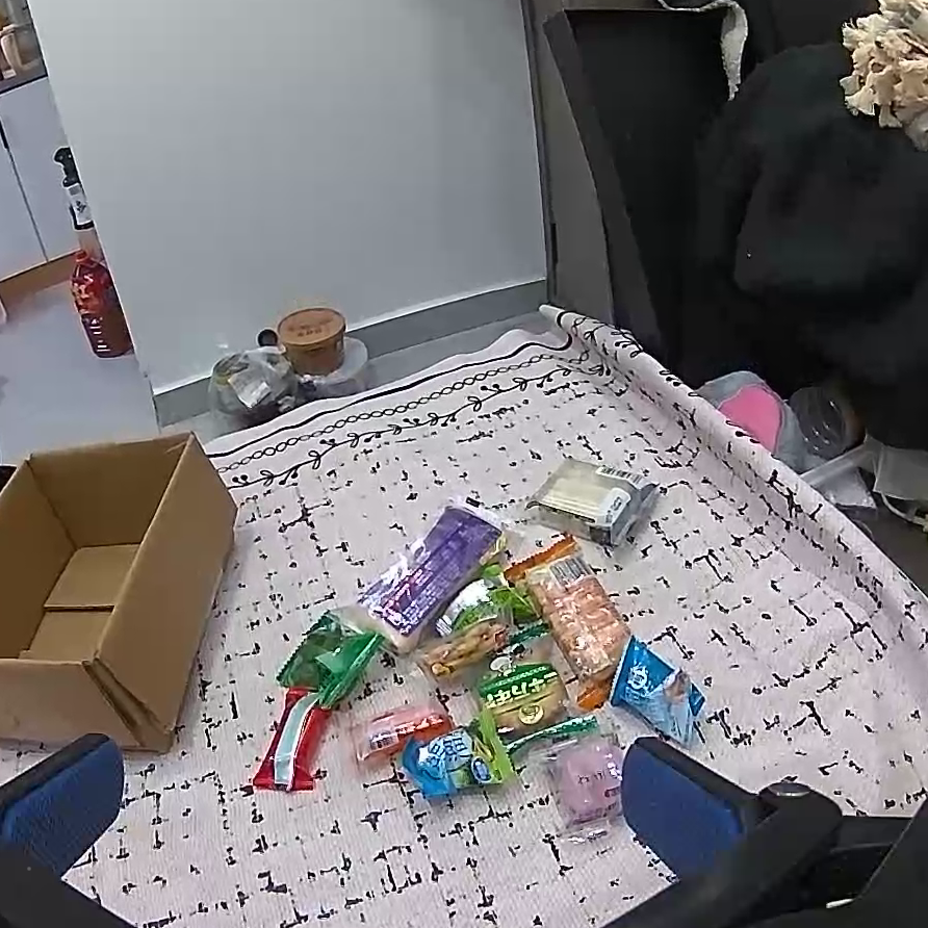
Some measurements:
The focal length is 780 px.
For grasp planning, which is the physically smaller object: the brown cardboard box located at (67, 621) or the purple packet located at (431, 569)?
purple packet

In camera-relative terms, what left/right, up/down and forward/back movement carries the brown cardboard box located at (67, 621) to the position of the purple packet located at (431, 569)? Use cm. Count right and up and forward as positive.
[26.8, 4.2, -7.7]

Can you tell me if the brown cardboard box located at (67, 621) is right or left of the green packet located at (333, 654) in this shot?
left

